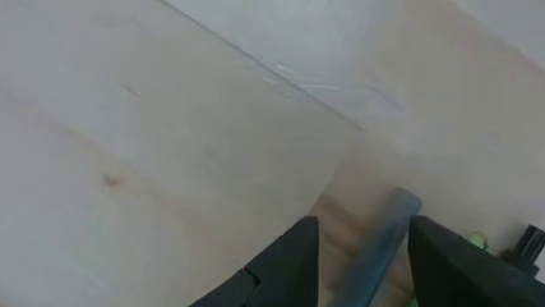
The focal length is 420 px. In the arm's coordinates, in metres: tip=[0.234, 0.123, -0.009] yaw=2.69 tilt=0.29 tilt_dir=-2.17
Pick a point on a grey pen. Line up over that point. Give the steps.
Grey pen: at (365, 271)
Spot straight below the gripper: (362, 226)
Error right in the picture ≈ 0.001 m
Error up in the picture ≈ -0.014 m
Picture right, in the arm's axes = (cos(yaw), sin(yaw)) = (cos(2.69), sin(2.69)) = (-0.900, 0.436)
Picture up, in the arm's axes = (-sin(yaw), cos(yaw)) = (-0.436, -0.900)
Move = error right × picture right + error up × picture up = 0.001 × (-0.900, 0.436) + (-0.014) × (-0.436, -0.900) = (0.005, 0.013) m
New position = tip + move = (0.234, 0.123) + (0.005, 0.013) = (0.239, 0.136) m
Distance to move = √(0.005² + 0.013²) = 0.014 m
Already lined up (within 0.02 m)? 0.014 < 0.02, so yes
